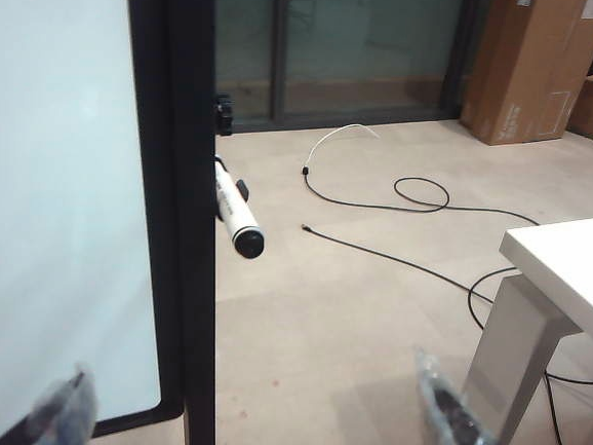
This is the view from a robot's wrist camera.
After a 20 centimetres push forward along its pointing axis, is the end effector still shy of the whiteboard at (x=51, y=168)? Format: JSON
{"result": false}

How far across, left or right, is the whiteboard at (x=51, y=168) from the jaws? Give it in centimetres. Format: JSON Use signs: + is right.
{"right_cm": -11.5}

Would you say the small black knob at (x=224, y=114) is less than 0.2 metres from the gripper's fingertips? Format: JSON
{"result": true}

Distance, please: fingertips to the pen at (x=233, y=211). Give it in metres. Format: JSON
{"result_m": 0.154}

